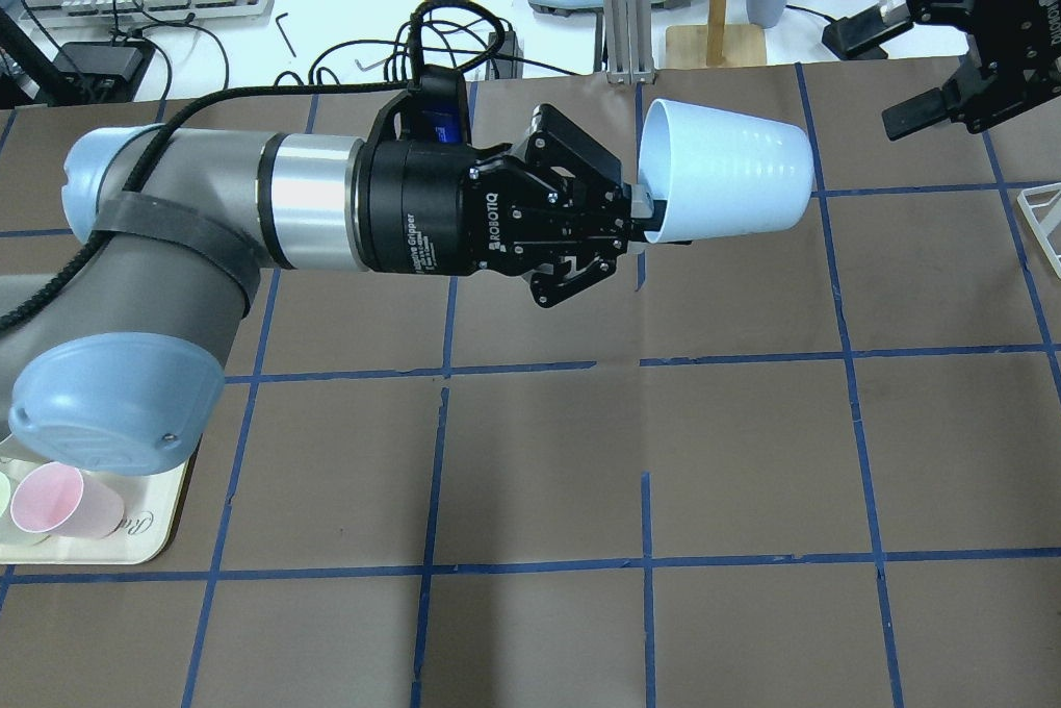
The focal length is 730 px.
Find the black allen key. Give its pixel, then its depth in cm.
(281, 29), 127.9 cm
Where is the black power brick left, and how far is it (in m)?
(89, 72), 1.225 m
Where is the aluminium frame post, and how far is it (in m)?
(630, 39), 0.994 m
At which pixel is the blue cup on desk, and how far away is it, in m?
(764, 14), 1.179 m
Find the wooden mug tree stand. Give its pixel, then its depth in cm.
(718, 43), 114.6 cm
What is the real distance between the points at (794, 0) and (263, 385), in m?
1.023
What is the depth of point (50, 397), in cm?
30.5
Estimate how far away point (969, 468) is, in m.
0.807
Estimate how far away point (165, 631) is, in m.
0.781
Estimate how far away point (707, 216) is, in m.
0.381
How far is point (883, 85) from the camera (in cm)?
104.0
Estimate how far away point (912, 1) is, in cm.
38.4
